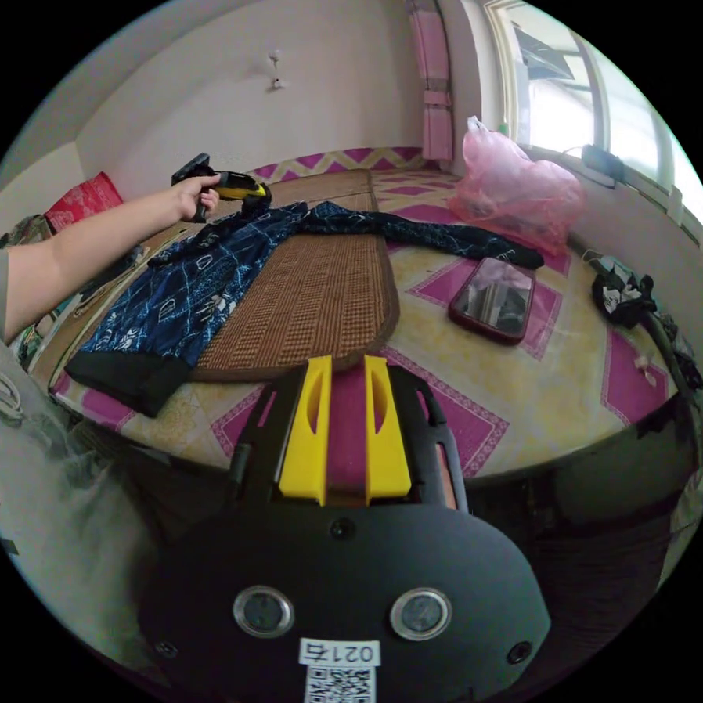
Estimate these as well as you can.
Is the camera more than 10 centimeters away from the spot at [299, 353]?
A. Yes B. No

A

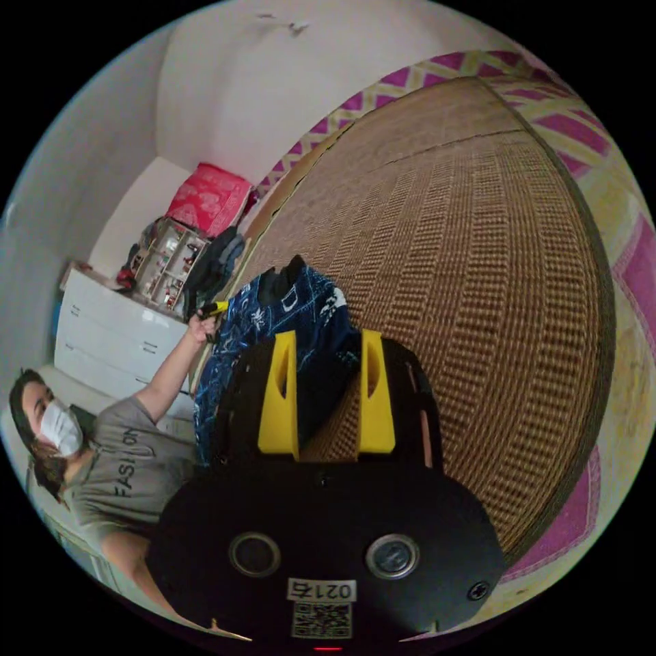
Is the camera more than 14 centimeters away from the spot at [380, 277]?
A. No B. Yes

B

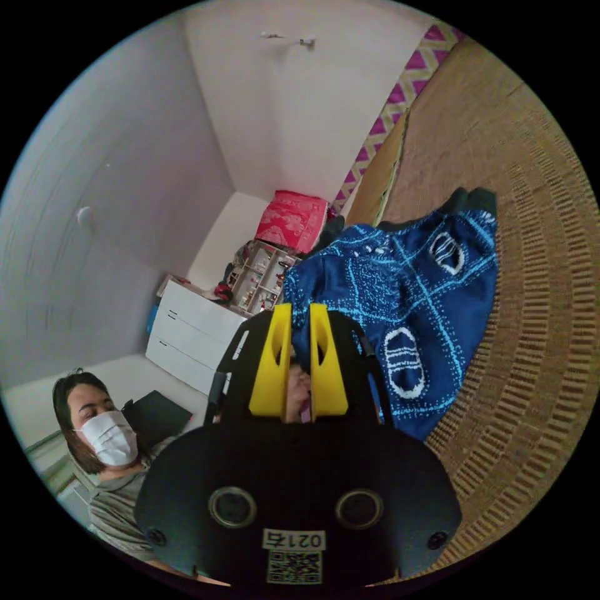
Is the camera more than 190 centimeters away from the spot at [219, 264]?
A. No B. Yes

B

